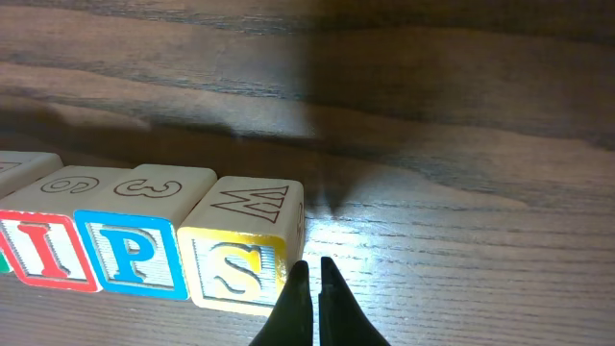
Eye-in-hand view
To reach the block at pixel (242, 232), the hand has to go left.
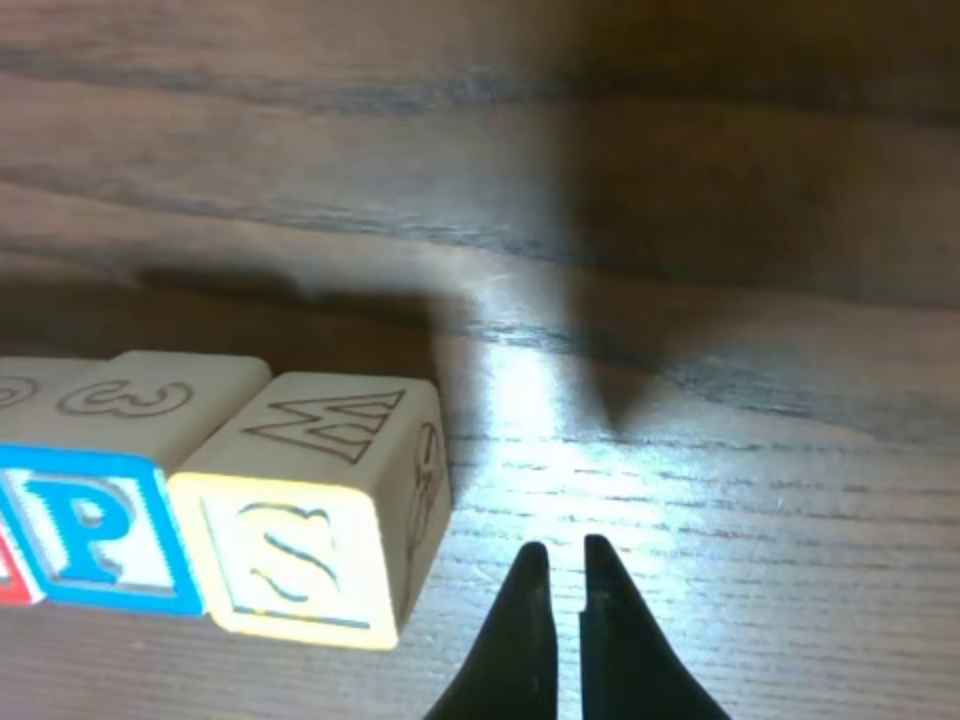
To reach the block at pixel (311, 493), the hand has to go left.
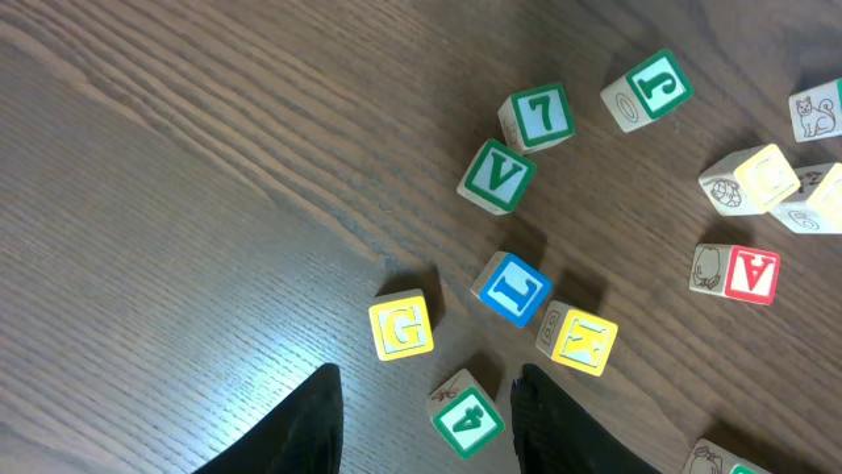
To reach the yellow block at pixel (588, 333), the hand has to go right.
